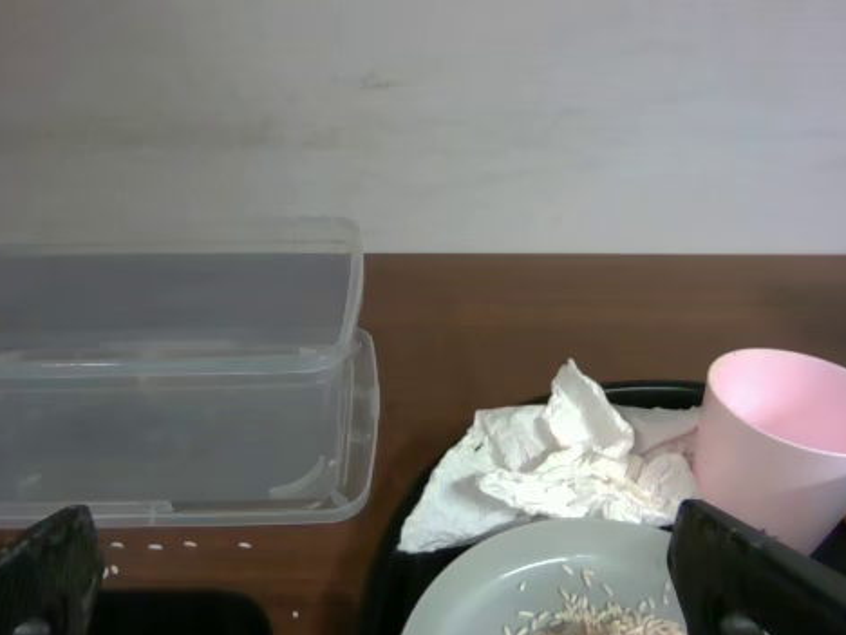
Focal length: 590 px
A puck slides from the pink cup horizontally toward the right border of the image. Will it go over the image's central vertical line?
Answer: no
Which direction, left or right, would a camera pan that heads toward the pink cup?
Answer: right
